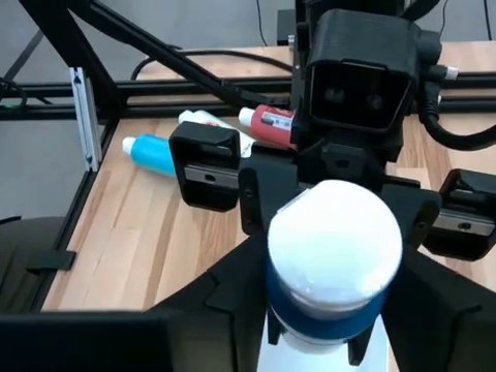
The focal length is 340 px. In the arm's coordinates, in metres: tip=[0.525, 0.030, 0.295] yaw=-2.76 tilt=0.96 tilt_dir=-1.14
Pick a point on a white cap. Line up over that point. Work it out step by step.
White cap: pixel (336, 243)
Going straight down, the gripper lands at: (318, 364)
Offset right in the picture ≈ 0.001 m
Offset up in the picture ≈ -0.018 m (as if seen from straight overhead; perspective puts the point's pixel above the landing spot)
Picture right, in the arm's axes = (cos(yaw), sin(yaw)) = (cos(-2.76), sin(-2.76)) = (-0.928, -0.372)
Picture up, in the arm's axes = (-sin(yaw), cos(yaw)) = (0.372, -0.928)
Move = offset right × picture right + offset up × picture up = 0.001 × (-0.928, -0.372) + (-0.018) × (0.372, -0.928) = (-0.008, 0.016) m
New position = tip + move = (0.525, 0.030) + (-0.008, 0.016) = (0.517, 0.046) m
Distance to move = √((-0.008)² + 0.016²) = 0.018 m
Lined up before the move (within 0.02 m)? 0.018 < 0.02, so yes
